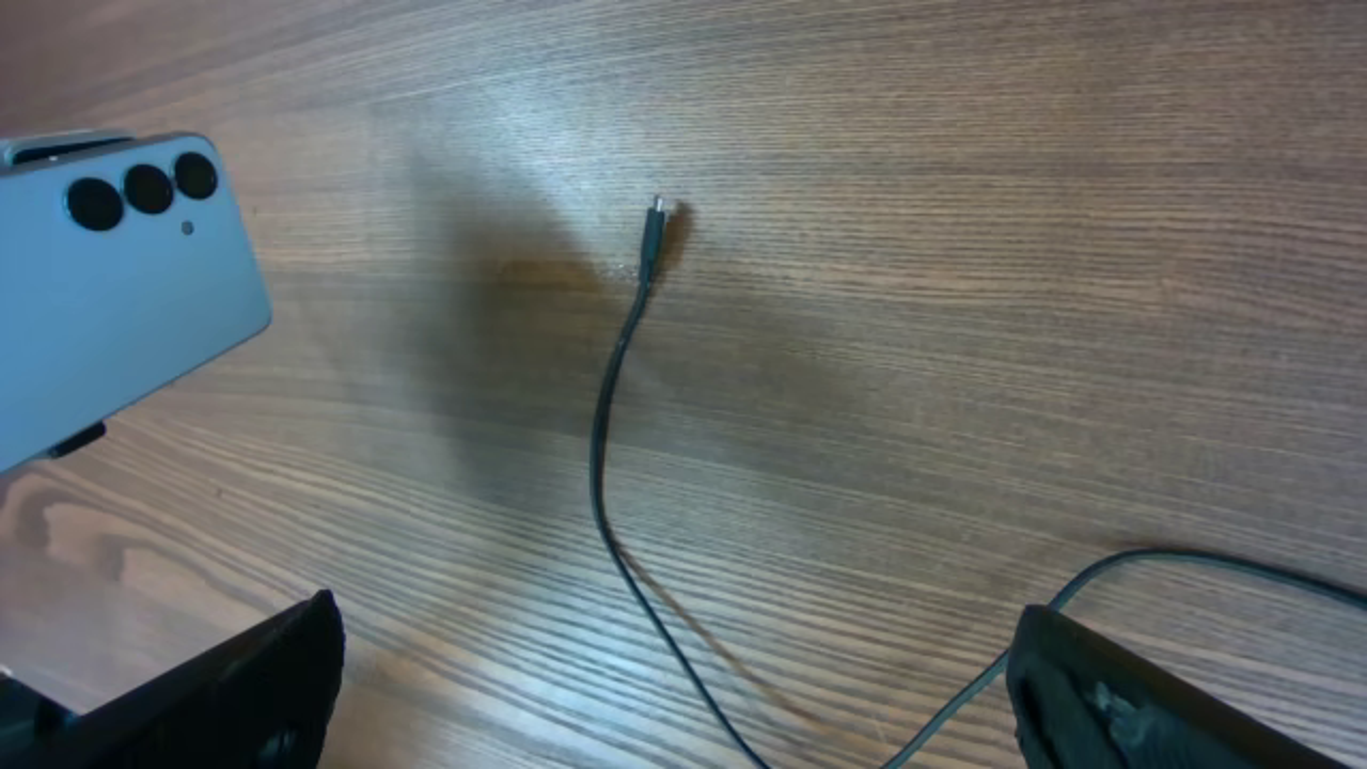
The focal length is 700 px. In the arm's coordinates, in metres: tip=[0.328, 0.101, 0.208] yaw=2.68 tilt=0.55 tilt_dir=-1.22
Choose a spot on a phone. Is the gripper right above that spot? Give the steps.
Phone: pixel (135, 297)
Going straight down, the gripper lands at: (886, 437)
Gap right in the image ~ -0.192 m
Gap up in the image ~ 0.052 m
Image right, in the arm's axes = (cos(yaw), sin(yaw)) = (cos(2.68), sin(2.68)) = (-0.895, 0.445)
Image up, in the arm's axes = (-sin(yaw), cos(yaw)) = (-0.445, -0.895)
Move = gap right * image right + gap up * image up = -0.192 * (-0.895, 0.445) + 0.052 * (-0.445, -0.895) = (0.149, -0.132) m
Goal = tip + move = (0.328, 0.101) + (0.149, -0.132) = (0.477, -0.031) m
Length of the move = sqrt(0.149**2 + (-0.132)**2) = 0.199 m
Lined up (within 0.02 m)? 0.199 >= 0.02, so no
